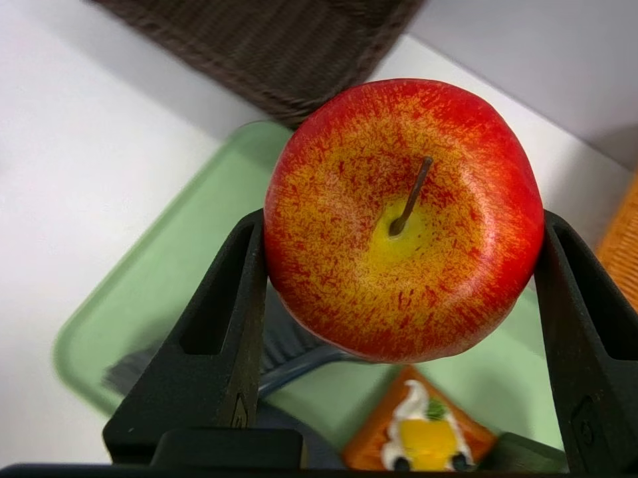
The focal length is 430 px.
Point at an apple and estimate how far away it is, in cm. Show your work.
Location: (401, 296)
Edge pixels: (403, 79), (403, 362)
Apparent size = 362 - 79 = 283 px
Physical size ≈ 6.9 cm
Depth = focal length * physical size / apparent size = 430 * 6.9 / 283 = 10.5 cm
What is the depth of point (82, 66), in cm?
40.5
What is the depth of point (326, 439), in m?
0.33
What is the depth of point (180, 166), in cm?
38.4
